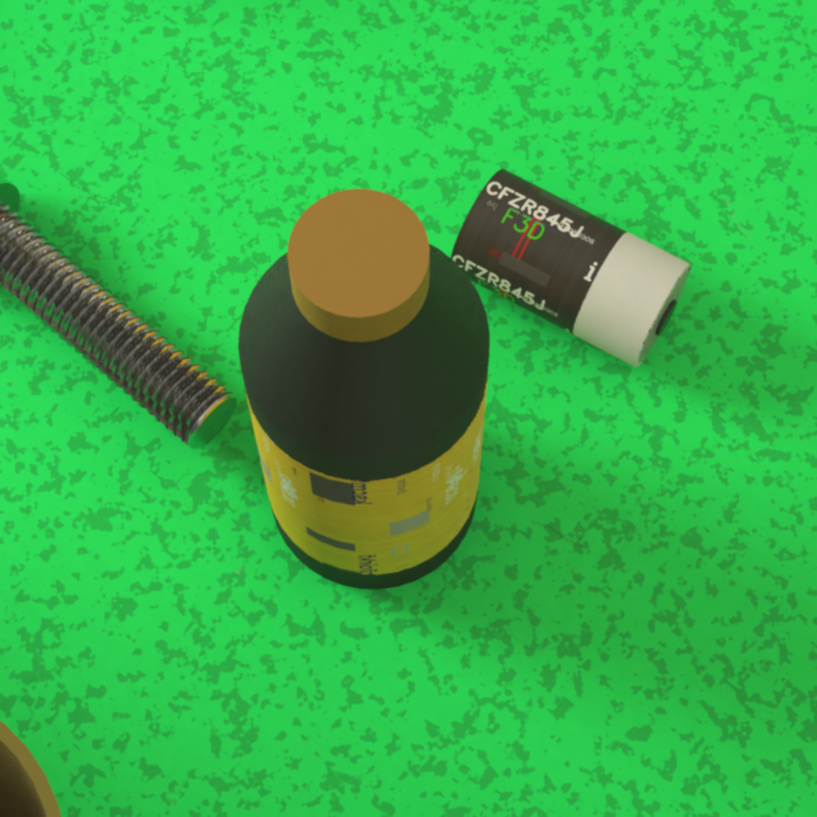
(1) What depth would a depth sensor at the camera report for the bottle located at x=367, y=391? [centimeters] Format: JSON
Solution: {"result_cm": 43.9}
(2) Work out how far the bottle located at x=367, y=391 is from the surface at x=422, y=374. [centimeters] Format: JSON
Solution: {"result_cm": 1.3}
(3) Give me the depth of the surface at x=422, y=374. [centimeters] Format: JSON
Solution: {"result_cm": 44.2}
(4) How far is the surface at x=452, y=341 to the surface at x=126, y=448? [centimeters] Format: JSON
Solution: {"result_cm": 15.4}
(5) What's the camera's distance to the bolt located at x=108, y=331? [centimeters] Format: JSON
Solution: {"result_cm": 55.5}
